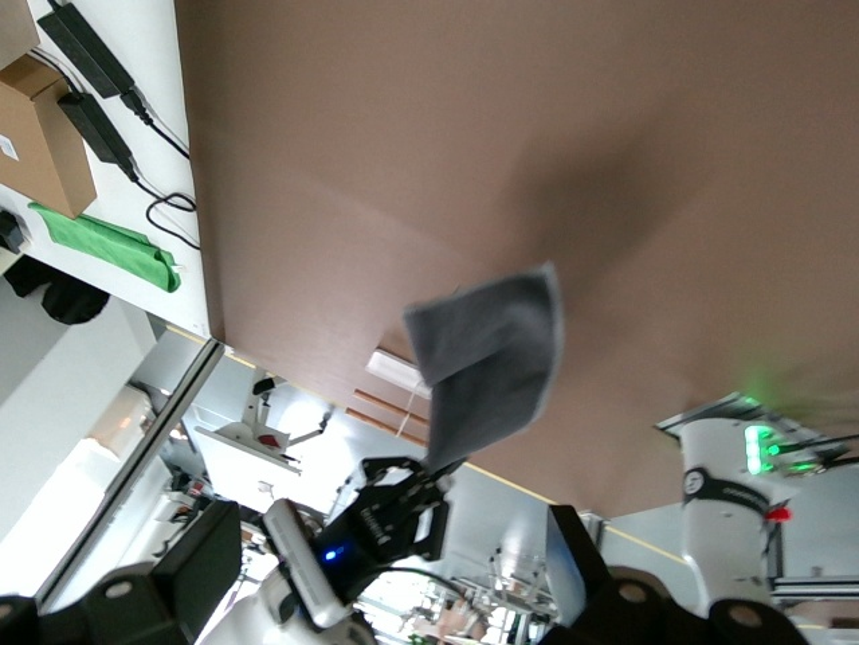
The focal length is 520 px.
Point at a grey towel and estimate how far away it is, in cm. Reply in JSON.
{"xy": [487, 343], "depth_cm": 51.5}
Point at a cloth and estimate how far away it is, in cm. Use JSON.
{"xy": [117, 245], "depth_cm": 108.4}
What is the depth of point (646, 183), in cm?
57.5
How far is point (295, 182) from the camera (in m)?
0.767
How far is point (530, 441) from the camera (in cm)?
121.3
